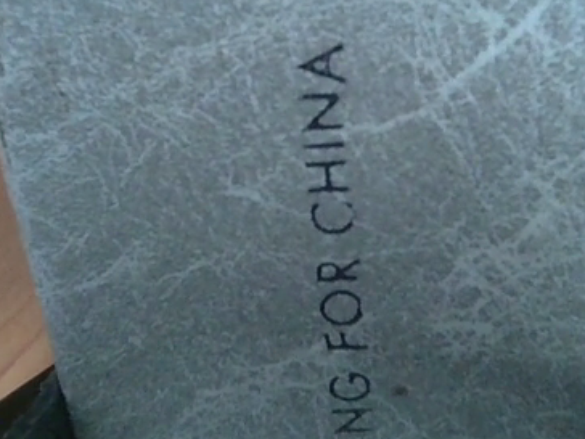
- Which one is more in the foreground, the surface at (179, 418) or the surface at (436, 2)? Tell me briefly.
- Pretty sure it's the surface at (436, 2).
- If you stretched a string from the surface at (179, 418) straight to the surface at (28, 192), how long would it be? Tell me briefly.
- Best guess: 0.032 m.
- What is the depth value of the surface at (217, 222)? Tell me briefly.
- Approximately 0.065 m.
